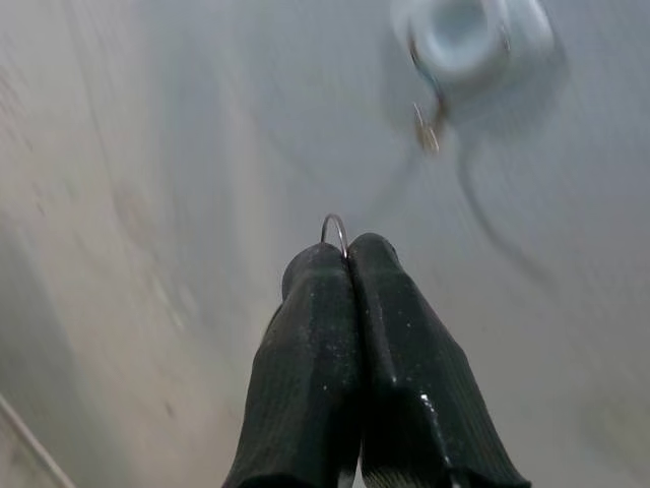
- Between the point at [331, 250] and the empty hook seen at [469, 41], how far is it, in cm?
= 8.2
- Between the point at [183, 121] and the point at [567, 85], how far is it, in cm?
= 19.1
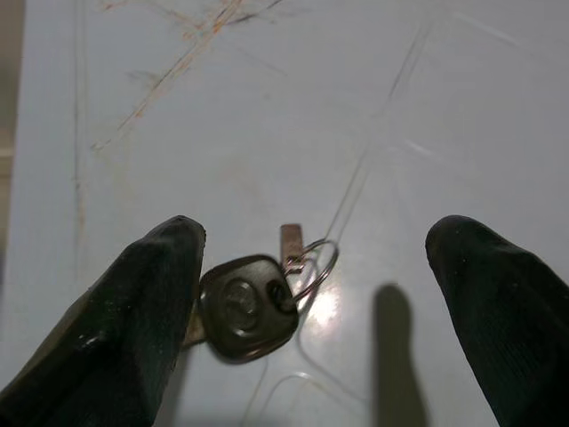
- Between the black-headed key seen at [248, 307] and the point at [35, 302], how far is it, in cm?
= 7.7
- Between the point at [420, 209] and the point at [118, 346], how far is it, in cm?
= 13.2
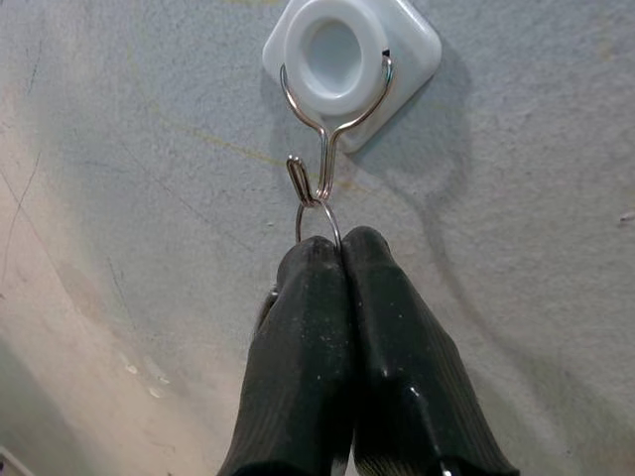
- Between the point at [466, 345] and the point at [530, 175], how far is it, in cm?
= 5.4
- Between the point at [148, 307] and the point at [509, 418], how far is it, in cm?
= 18.5
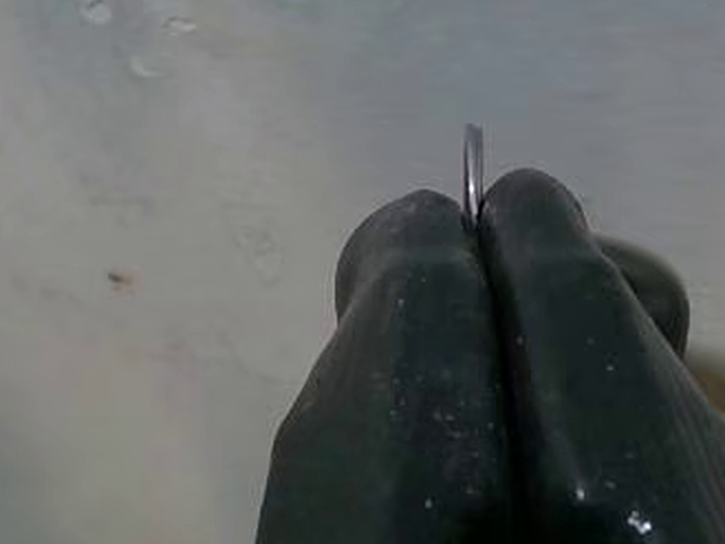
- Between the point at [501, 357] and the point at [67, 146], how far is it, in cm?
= 36.3
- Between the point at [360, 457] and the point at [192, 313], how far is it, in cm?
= 36.8
